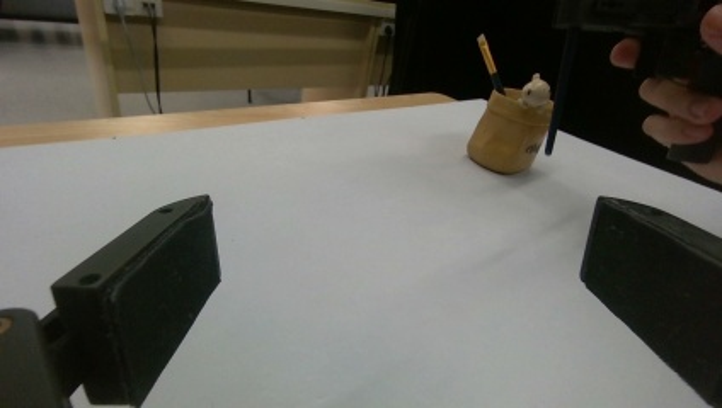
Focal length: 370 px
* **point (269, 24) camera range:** 1.5 m
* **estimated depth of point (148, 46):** 1.3 m
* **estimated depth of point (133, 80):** 1.3 m
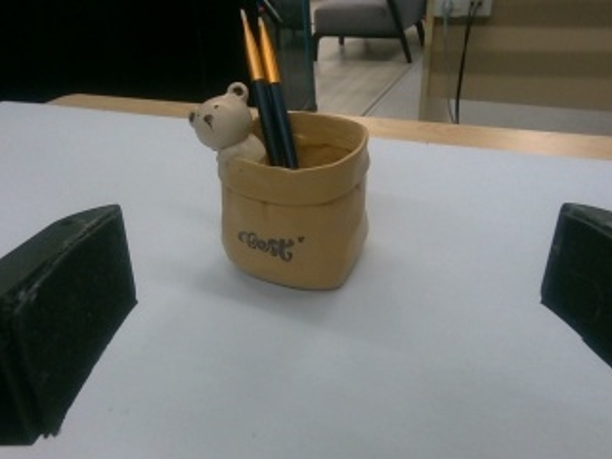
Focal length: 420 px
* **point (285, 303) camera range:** 0.2 m
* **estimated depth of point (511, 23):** 1.3 m
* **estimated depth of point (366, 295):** 0.2 m
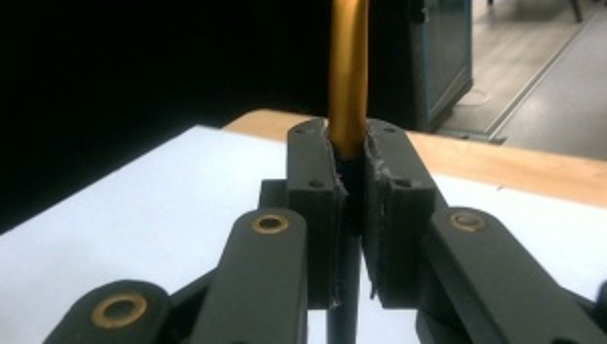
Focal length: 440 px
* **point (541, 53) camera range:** 2.5 m
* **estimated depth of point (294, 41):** 1.5 m
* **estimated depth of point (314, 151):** 0.1 m
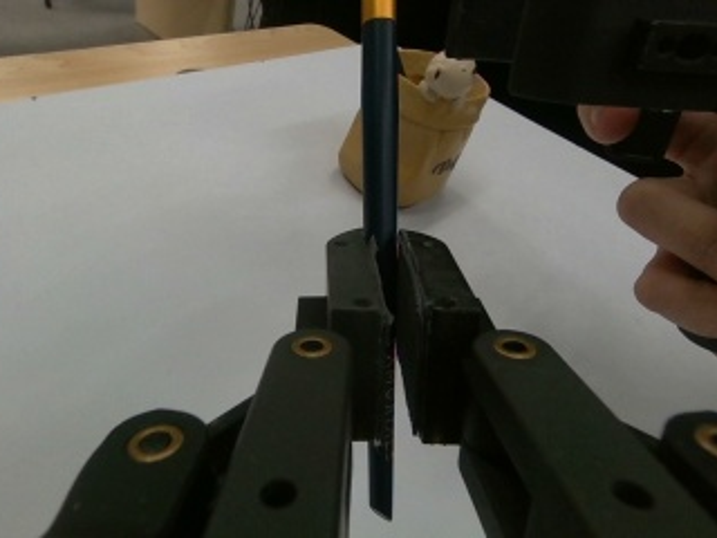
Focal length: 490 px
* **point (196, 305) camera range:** 0.2 m
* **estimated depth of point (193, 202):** 0.3 m
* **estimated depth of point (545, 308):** 0.3 m
